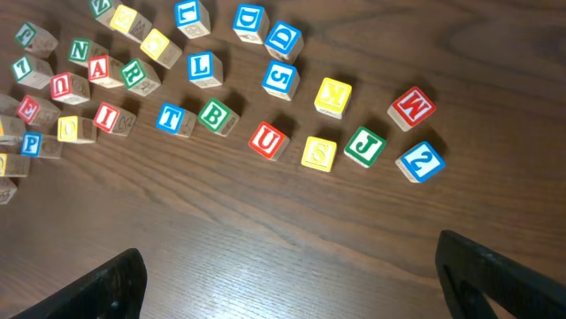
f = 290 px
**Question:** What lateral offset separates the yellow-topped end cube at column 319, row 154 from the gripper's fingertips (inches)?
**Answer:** Right: 1.5 in.

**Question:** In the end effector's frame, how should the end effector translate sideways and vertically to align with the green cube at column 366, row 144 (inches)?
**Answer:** Right: 3.3 in, down: 1.3 in.

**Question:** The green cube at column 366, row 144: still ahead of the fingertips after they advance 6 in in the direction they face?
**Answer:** Yes.

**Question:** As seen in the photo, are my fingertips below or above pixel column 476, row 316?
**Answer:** Above.

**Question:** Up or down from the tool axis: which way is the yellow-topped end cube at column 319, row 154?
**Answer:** Down.

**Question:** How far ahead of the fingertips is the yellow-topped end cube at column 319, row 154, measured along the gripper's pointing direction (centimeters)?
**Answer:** 19.2 cm.

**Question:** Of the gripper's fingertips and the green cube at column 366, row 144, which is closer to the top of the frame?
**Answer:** The green cube at column 366, row 144.

